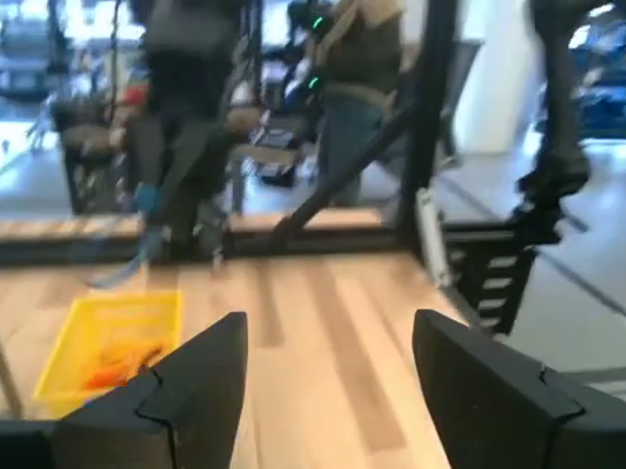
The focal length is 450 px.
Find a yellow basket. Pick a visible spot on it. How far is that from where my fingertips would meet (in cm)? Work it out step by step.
Where the fingertips would meet: pixel (336, 330), depth ≈ 11.0 cm
Yellow basket: pixel (128, 324), depth ≈ 49.4 cm
Ahead = object depth - fingertip depth = 49.4 - 11.0 = 38.4 cm
Right of the fingertips ≈ -19.5 cm
Down from the fingertips ≈ 6.1 cm
Total distance = sqrt(ahead^2 + right^2 + down^2) = sqrt(38.4^2 + (-19.5)^2 + 6.1^2) = 43.5 cm
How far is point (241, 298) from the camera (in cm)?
60.2
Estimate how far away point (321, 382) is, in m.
0.461
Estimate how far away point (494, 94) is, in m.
3.952
